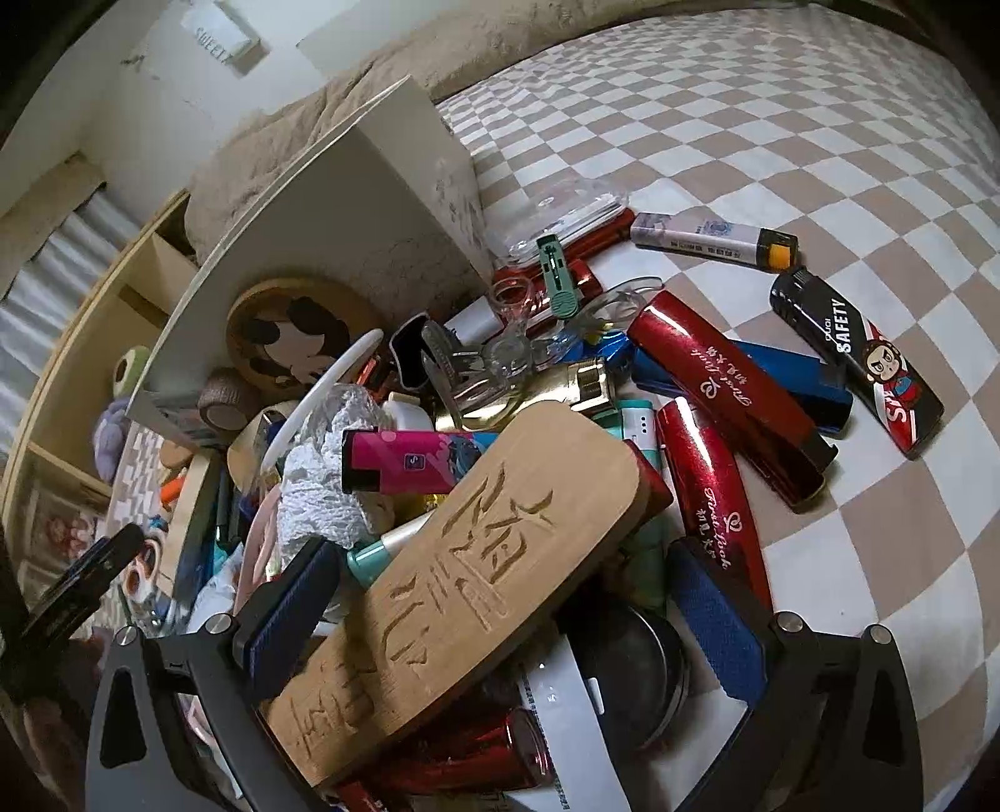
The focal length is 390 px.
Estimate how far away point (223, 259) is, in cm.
13.4
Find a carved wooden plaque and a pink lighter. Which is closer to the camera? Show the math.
Carved wooden plaque: at (450, 594), depth ≈ 8.5 cm
Pink lighter: at (407, 463), depth ≈ 11.0 cm
Comparison: 8.5 < 11.0
Closer: carved wooden plaque
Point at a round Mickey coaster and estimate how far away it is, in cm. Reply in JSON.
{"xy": [300, 338], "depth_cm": 17.6}
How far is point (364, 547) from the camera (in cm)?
10.8
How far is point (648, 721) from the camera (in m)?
0.07
